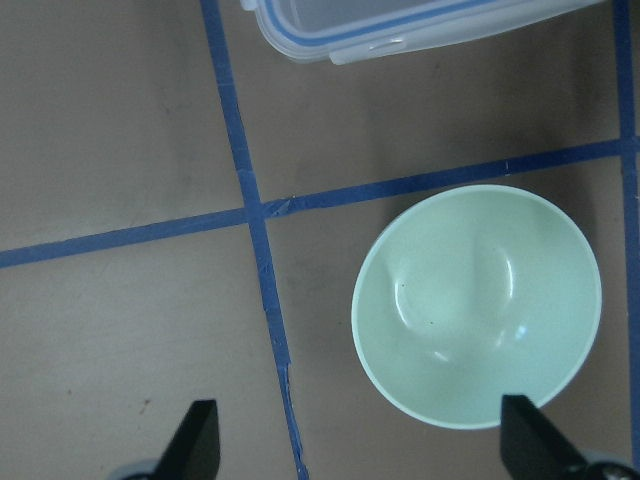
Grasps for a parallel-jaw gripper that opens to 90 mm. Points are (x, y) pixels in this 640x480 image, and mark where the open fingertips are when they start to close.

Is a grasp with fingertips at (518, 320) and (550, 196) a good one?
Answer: No

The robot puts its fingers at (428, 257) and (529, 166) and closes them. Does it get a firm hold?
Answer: No

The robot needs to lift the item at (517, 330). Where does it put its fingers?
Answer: [[350, 199], [432, 320]]

